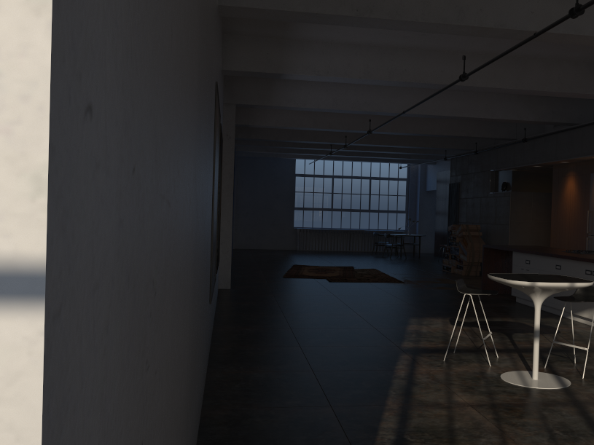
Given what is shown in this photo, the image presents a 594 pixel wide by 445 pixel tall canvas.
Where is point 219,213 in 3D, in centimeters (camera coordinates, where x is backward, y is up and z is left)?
(-1080, 16, 127)

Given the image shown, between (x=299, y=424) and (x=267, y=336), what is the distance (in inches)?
125

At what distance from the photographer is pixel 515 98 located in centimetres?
1267

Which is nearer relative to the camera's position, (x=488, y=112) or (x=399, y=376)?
(x=399, y=376)

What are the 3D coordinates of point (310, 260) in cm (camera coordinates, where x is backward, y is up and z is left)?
(-2010, -118, -44)

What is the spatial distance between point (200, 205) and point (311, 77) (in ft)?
20.1

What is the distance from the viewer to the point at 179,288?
2.28 m

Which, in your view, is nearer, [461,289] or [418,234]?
[461,289]

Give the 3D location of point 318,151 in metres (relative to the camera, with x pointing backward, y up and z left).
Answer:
(-21.89, 2.42, -0.72)

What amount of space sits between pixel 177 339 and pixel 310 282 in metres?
11.4

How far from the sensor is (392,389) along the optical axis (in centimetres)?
544

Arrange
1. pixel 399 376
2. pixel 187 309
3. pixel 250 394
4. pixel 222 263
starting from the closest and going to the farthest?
pixel 187 309, pixel 250 394, pixel 399 376, pixel 222 263

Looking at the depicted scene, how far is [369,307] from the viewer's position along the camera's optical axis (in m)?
10.2

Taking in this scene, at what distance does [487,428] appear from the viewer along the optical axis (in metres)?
4.46

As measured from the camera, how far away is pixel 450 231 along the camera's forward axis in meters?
17.5

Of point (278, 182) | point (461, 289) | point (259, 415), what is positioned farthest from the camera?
point (278, 182)

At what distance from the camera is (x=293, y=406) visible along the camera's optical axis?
194 inches

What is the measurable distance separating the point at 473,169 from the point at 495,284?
5.99 metres

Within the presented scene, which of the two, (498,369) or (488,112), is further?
(488,112)

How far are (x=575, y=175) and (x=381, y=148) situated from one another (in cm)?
769

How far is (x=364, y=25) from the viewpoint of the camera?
677 centimetres

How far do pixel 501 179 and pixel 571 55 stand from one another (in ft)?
22.2

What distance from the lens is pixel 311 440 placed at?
420 cm
